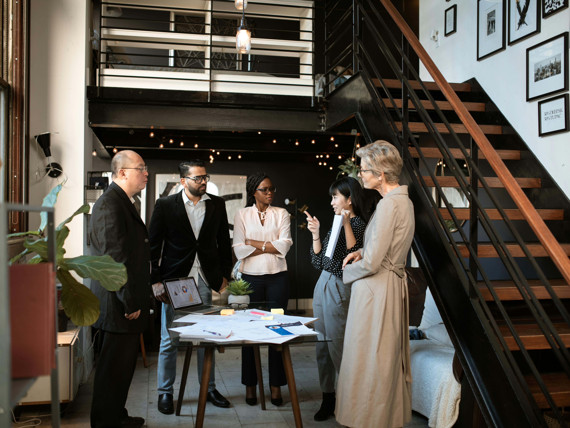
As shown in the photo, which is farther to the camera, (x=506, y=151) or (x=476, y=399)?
(x=506, y=151)

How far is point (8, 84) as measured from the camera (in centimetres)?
378

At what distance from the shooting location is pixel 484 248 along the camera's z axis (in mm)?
2977

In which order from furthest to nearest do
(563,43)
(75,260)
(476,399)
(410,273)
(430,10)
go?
(430,10), (410,273), (563,43), (476,399), (75,260)

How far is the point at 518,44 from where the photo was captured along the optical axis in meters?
4.07

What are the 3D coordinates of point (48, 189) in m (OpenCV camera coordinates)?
(-2.21, -0.23, 4.25)

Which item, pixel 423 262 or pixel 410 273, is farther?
pixel 410 273

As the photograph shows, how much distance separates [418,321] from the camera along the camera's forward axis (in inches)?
171

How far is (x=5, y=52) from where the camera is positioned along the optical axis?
375cm

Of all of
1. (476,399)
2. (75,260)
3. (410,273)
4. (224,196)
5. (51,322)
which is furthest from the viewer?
(224,196)

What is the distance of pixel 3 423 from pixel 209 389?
9.75ft

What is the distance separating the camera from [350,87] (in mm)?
4199

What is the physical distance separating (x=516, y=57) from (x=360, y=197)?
2117 mm

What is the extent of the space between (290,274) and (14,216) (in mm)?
5077

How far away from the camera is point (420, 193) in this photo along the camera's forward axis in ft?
9.73

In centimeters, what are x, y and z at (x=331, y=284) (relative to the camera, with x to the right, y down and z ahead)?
(33, 50, 326)

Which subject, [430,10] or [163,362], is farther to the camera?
[430,10]

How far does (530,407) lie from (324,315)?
1.45m

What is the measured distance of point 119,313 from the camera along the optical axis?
2750 mm

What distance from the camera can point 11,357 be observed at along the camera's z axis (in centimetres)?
120

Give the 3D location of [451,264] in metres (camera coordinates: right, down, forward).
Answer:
(0.98, 0.30, 2.68)

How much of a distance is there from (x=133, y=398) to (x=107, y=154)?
4182 mm

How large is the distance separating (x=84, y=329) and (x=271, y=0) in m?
4.76
